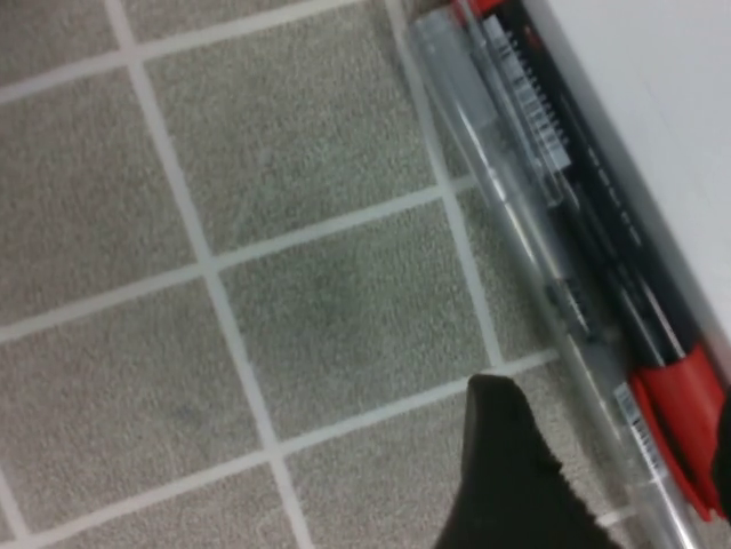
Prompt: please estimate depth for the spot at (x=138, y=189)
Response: That's 124 millimetres.

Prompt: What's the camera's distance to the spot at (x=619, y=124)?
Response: Around 128 millimetres.

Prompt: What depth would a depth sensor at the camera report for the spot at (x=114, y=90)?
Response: Estimated at 122 millimetres.

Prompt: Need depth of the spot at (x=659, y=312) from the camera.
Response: Approximately 132 millimetres.

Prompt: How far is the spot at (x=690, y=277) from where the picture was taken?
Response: It's roughly 132 millimetres from the lens.

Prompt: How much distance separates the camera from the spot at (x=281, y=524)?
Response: The camera is 136 millimetres from the spot at (x=281, y=524).

